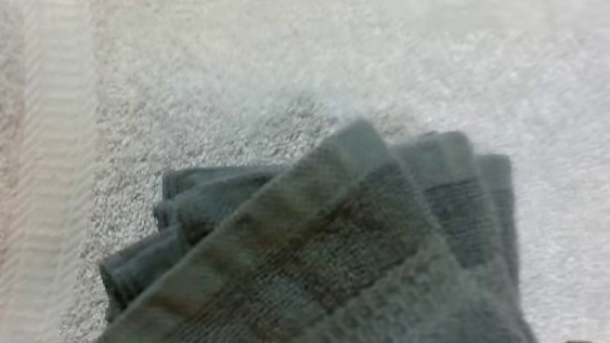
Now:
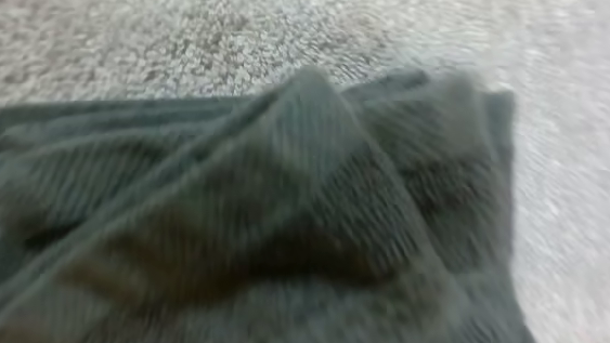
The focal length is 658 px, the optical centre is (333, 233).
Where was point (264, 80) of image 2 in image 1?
hidden
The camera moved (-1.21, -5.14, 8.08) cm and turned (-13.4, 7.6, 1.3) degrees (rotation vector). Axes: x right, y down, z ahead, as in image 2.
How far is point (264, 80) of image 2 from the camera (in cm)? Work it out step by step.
In image 1: hidden, so can't triangulate
Estimated depth ≈ 17.9 cm
